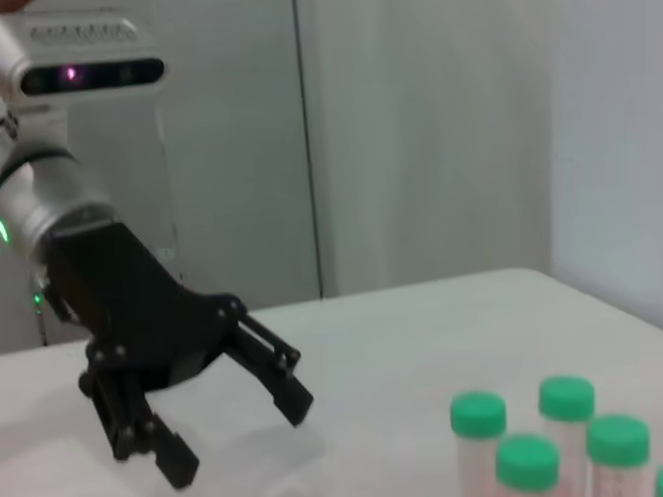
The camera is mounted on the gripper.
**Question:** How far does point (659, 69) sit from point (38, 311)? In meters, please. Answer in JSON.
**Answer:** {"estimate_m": 1.71}

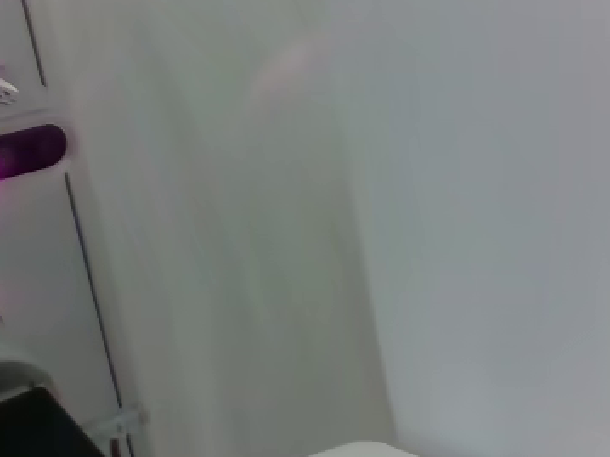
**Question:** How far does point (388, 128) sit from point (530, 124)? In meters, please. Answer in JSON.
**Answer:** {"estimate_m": 0.17}

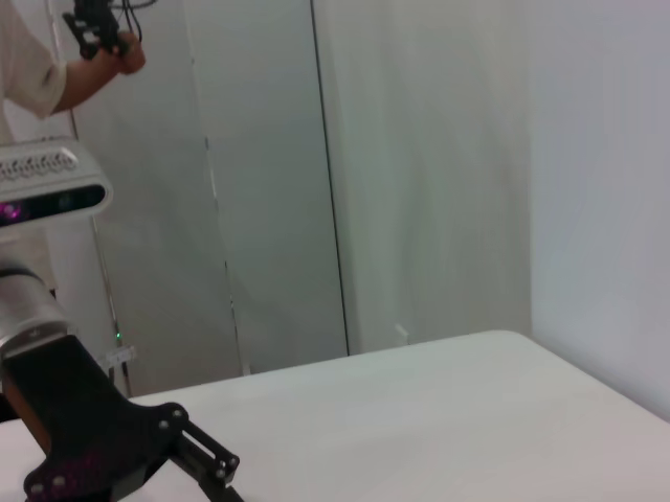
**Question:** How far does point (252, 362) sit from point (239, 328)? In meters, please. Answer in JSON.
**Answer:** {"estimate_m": 0.13}

